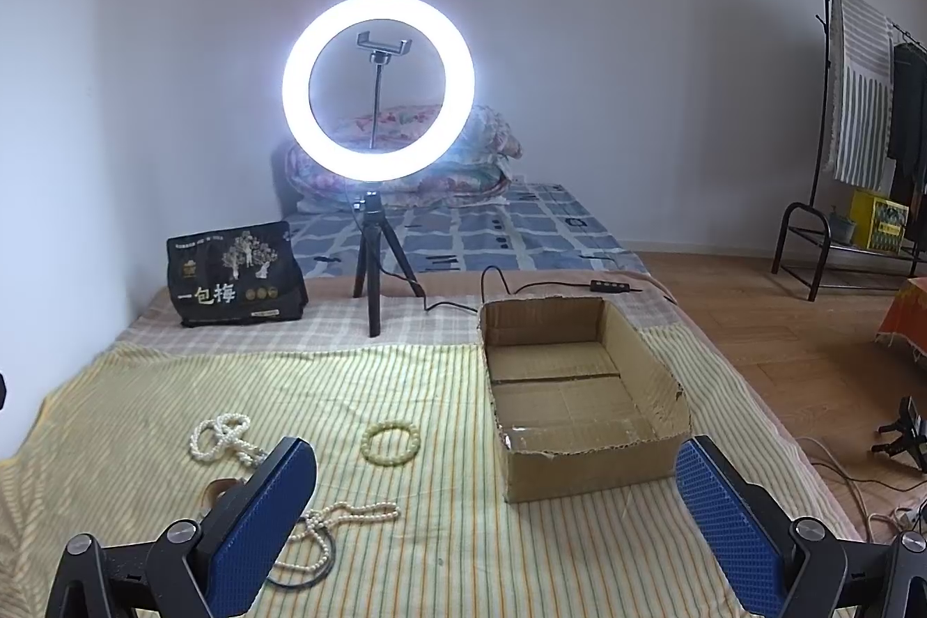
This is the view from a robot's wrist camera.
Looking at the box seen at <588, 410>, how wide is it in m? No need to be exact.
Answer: 0.19 m
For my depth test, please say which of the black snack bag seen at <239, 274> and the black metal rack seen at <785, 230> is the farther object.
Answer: The black metal rack
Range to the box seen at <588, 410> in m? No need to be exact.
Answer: 0.44 m
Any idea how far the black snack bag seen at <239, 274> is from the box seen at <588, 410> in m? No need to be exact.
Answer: 0.54 m
